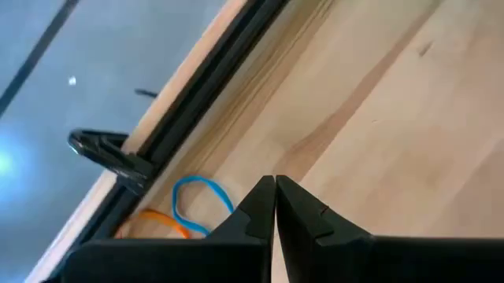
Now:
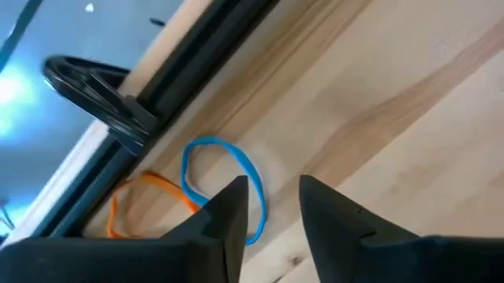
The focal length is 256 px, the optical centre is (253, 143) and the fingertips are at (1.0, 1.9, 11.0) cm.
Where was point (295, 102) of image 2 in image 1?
[250, 143]
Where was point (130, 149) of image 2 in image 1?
[134, 190]
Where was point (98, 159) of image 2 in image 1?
[108, 201]
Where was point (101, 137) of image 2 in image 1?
[110, 184]
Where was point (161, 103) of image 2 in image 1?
[154, 155]
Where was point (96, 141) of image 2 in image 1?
[107, 187]
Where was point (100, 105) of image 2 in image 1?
[110, 160]
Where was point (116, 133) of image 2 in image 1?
[123, 179]
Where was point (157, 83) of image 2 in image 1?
[152, 141]
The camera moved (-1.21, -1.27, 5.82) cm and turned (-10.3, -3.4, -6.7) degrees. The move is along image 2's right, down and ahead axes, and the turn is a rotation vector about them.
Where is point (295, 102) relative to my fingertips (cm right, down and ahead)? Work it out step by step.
In image 1: (250, 143)
Lens distortion: small
With the camera's turn undone = (250, 143) rotated by (10.3, 3.4, 6.7) degrees = (268, 97)
Disparity in x = 268 - 295 = -27 px
Pixels from centre = 268 - 253 = 15 px
Depth = (focal length * move right - pixels from centre * move ahead) / disparity = (256 * (-1.21) - 15 * 5.82) / (-27) = (-309.76 - 87.3) / (-27) = -397.06 / (-27) = 14.7 cm
Right of the camera = (x - centre x) * depth / focal length = (295 - 253) * 14.7 / 256 = 2.4 cm
Down from the camera = (y - centre y) * depth / focal length = (102 - 143) * 14.7 / 256 = -2.4 cm
From the fingertips = (right, down, depth) - fingertips = (2.4, -2.4, 14.7) - (1.0, 1.9, 11.0) = (1.4, -4.3, 3.7) cm
Between the fingers? no
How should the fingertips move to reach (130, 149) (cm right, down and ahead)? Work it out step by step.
In image 1: (134, 190)
Lens distortion: small
With the camera's turn undone = (134, 190) rotated by (10.3, 3.4, 6.7) degrees = (151, 130)
Disparity in x = 151 - 130 = 21 px
Pixels from centre = 151 - 253 = -102 px
Depth = (focal length * move right - pixels from centre * move ahead) / disparity = (256 * (-1.21) - (-102) * 5.82) / 21 = (-309.76 - (-593.64)) / 21 = 283.88 / 21 = 13.5 cm
Right of the camera = (x - centre x) * depth / focal length = (130 - 253) * 13.5 / 256 = -6.5 cm
Down from the camera = (y - centre y) * depth / focal length = (149 - 143) * 13.5 / 256 = 0.3 cm
From the fingertips = (right, down, depth) - fingertips = (-6.5, 0.3, 13.5) - (1.0, 1.9, 11.0) = (-7.5, -1.6, 2.5) cm
Between the fingers? no
